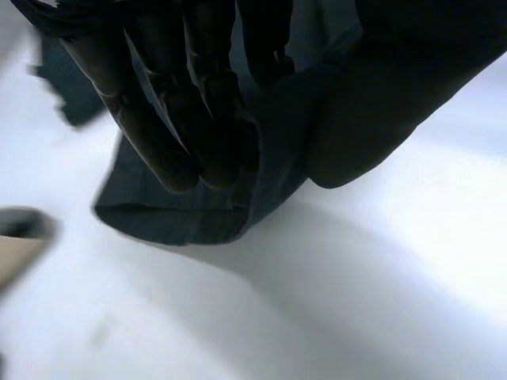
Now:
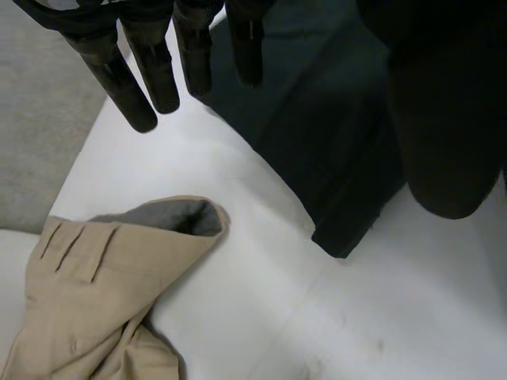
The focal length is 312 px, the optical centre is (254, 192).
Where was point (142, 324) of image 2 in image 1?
out of view
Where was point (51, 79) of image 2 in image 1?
out of view
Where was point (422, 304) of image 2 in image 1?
[185, 267]
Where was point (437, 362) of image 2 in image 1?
[188, 302]
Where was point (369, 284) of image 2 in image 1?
[158, 260]
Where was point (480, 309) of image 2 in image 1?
[213, 264]
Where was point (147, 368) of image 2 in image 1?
out of view
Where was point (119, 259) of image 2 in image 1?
out of view
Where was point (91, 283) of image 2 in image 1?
out of view
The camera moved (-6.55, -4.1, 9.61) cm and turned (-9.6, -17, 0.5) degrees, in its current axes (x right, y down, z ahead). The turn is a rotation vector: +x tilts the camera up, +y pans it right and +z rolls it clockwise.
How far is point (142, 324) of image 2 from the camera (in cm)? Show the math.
Same point in image 1: out of view, so can't triangulate
Estimated depth ≈ 28.2 cm
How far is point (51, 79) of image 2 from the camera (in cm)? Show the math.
Same point in image 1: out of view, so can't triangulate
Estimated depth ≈ 51.6 cm
